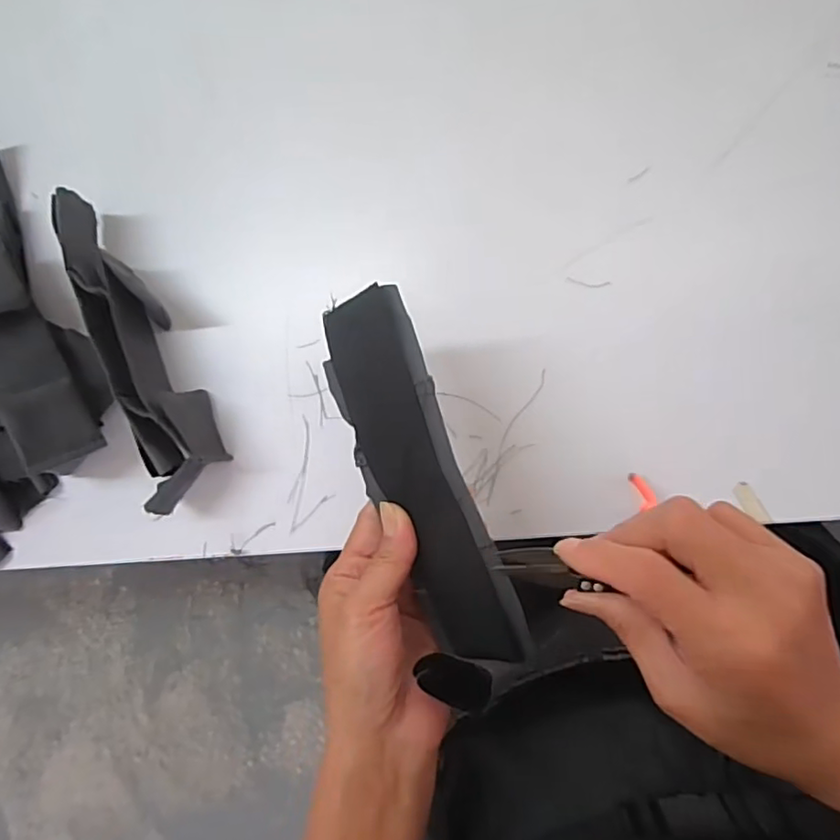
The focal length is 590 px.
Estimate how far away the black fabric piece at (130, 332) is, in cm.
37.3
